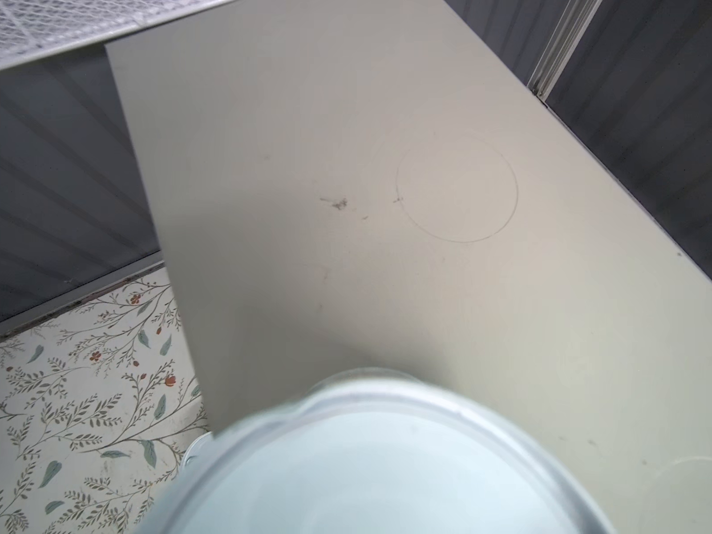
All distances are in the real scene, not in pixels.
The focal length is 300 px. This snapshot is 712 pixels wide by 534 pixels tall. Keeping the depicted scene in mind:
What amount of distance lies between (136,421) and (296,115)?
48.8cm

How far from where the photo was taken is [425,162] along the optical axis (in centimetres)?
15.3

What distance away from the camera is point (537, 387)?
11.3 centimetres

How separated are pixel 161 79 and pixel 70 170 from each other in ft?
1.044

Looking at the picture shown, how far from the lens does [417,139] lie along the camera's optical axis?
0.158 meters

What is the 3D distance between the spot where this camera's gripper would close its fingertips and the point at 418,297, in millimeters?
56

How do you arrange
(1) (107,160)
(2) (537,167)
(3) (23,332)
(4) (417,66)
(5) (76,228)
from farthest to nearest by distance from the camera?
(3) (23,332) → (5) (76,228) → (1) (107,160) → (4) (417,66) → (2) (537,167)

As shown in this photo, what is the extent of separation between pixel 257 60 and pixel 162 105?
0.059 metres

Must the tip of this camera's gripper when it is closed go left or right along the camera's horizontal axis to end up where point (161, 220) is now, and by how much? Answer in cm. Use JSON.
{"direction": "left", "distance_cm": 9.6}

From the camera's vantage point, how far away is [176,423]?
44.3cm

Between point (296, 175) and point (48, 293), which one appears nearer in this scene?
point (296, 175)

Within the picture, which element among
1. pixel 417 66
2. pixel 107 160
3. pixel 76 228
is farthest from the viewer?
pixel 76 228

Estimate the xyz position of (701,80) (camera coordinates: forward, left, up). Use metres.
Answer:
(0.425, -0.525, 0.264)

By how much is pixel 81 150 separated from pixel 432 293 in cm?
46.3

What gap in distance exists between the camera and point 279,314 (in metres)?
0.128

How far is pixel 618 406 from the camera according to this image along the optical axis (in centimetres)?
10.9

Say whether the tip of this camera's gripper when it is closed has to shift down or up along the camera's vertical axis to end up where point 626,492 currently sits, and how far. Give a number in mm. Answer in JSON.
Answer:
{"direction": "down", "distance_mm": 23}

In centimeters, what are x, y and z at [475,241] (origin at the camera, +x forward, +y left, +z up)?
(13.6, -5.6, 1.1)

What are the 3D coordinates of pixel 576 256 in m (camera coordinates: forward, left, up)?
(0.131, -0.101, 0.005)

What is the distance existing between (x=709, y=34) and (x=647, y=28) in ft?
0.282

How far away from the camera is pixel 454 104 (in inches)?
6.51

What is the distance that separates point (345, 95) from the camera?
0.171 metres

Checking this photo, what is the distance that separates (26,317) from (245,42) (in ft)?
2.023

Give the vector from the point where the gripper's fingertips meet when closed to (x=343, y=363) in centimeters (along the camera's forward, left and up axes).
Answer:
(2.6, 0.9, 1.5)

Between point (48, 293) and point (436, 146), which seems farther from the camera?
point (48, 293)

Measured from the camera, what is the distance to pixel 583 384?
0.369 feet

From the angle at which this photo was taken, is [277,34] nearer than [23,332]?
Yes
